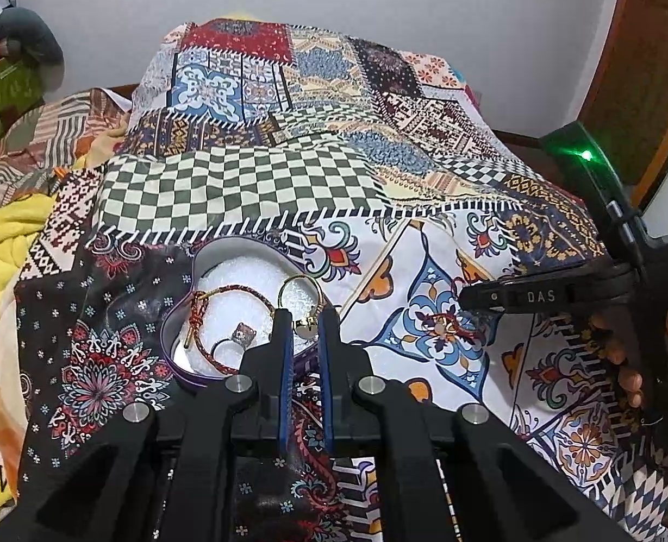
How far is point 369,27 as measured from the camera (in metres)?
1.19

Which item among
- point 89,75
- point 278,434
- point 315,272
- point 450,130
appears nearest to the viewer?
point 278,434

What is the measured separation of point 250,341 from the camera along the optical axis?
180 millimetres

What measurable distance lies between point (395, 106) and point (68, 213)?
594 mm

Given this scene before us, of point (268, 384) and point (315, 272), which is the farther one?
point (315, 272)

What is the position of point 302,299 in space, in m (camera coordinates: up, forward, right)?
(-0.017, 0.202, -0.019)

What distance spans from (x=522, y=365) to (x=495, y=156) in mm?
480

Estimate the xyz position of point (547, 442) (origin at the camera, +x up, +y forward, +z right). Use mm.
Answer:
(-121, 172, 147)

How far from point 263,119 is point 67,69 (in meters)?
1.39

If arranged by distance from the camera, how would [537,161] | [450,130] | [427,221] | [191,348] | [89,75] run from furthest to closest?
[537,161] > [89,75] > [450,130] > [427,221] > [191,348]

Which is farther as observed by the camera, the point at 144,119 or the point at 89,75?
the point at 89,75

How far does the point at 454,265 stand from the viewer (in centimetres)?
26.1

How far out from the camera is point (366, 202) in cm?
27.1

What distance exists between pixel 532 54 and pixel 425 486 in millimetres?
2099

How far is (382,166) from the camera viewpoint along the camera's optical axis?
321mm

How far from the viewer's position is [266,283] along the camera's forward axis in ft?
0.68

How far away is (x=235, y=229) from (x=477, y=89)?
1810 millimetres

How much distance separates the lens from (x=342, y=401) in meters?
0.08

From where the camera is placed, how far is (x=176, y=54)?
0.48m

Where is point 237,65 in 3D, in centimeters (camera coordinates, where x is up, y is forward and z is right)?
(38.2, 52.0, -17.6)

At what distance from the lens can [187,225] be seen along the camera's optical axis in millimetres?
240

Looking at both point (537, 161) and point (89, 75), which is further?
point (537, 161)

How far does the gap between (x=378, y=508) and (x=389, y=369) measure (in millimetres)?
89
